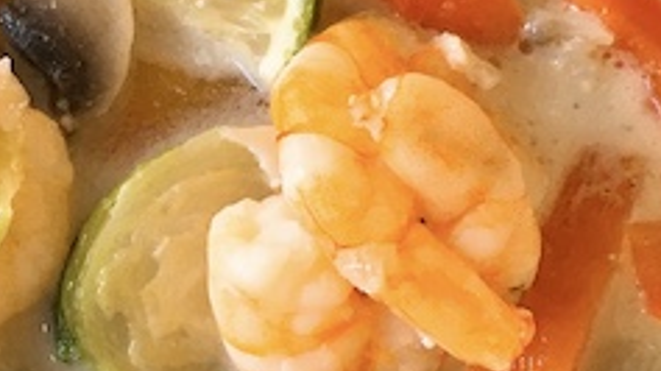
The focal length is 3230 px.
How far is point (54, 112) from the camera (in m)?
0.39
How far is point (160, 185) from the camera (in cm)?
37.7
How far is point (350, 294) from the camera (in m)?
0.36
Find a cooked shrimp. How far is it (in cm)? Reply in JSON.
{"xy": [411, 182], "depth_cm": 36.2}
